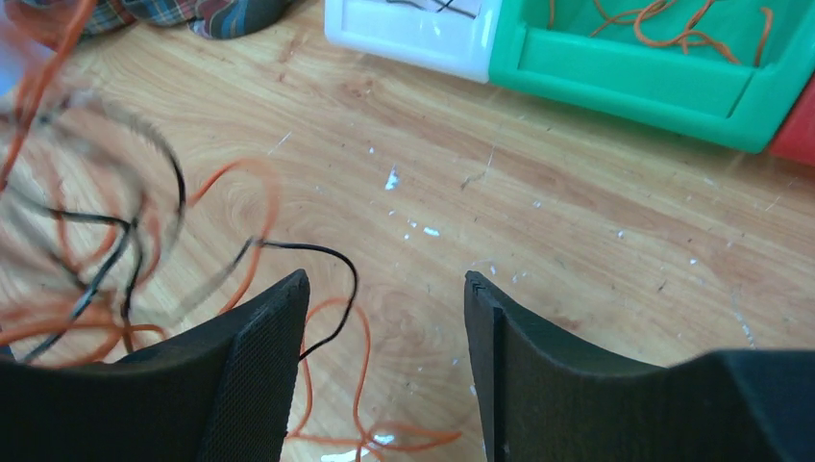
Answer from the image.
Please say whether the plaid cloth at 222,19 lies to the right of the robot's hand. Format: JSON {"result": false}
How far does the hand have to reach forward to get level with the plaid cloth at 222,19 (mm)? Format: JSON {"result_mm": 283}
